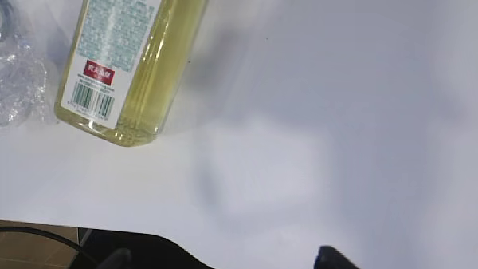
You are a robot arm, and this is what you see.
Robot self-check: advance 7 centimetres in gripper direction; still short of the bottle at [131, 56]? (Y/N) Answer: Y
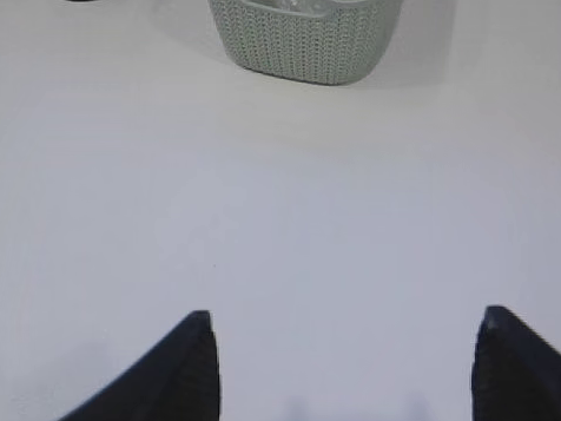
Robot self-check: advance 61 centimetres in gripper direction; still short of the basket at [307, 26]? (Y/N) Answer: N
